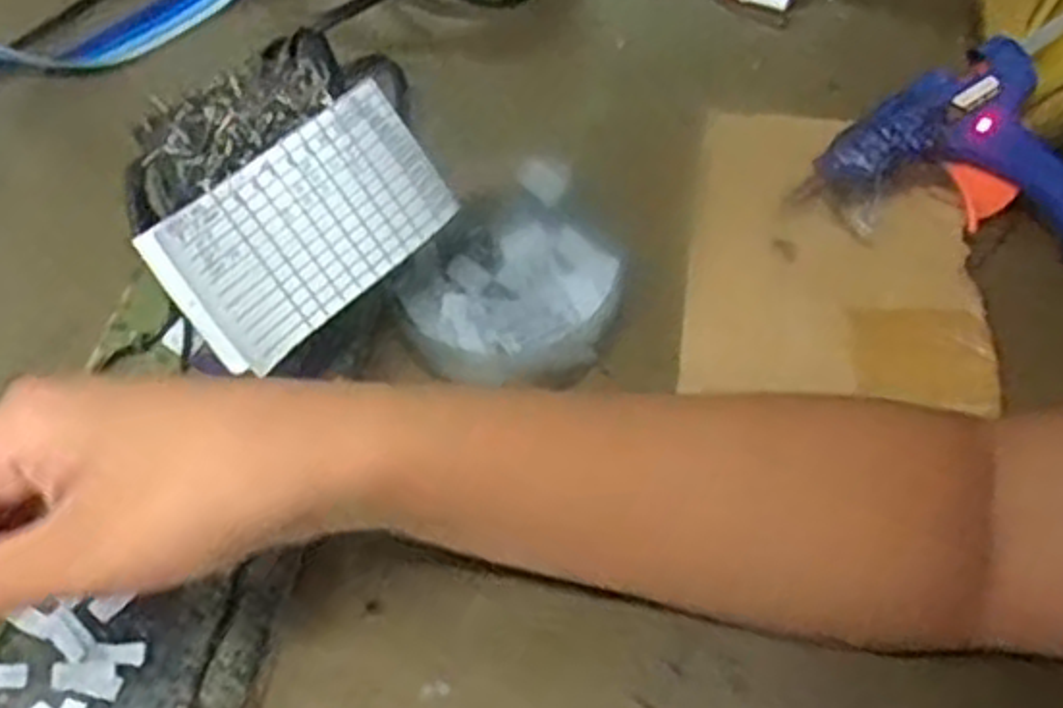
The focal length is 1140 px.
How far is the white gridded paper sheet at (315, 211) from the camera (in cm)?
40.5
